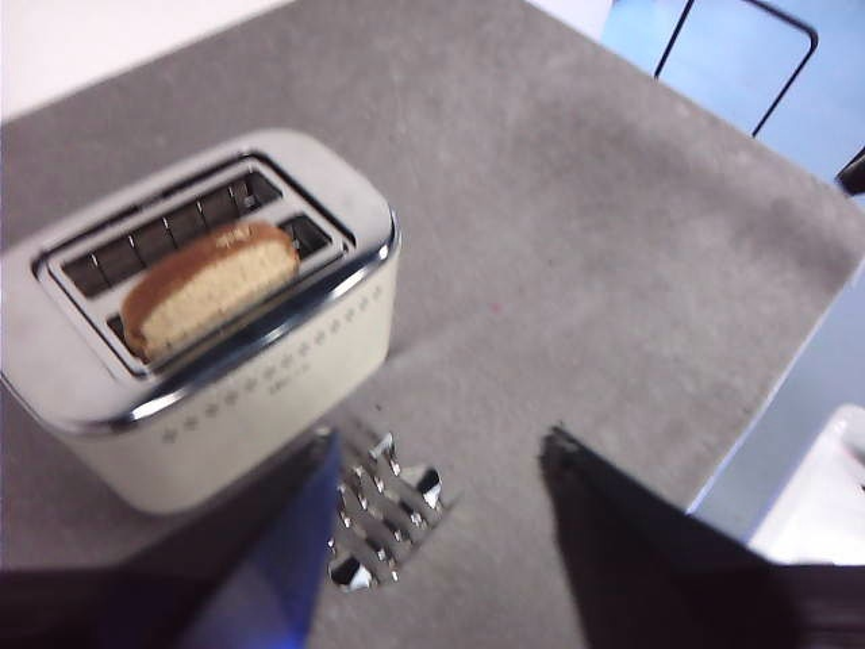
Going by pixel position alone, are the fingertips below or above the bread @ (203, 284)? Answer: The fingertips appear below the bread @ (203, 284) in the shot.
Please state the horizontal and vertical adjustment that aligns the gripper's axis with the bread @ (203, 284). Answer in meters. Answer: Shift 0.136 meters left and 0.029 meters down.
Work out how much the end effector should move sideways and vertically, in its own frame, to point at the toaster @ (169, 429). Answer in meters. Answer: You'd move 0.158 meters left and 0.110 meters down.
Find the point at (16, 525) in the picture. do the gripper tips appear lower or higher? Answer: In the picture, the gripper tips appear higher than the point at (16, 525).
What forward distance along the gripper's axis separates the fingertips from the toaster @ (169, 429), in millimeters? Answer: Approximately 199 millimeters.
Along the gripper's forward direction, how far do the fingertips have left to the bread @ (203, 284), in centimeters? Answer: That'd be 22.0 centimeters.
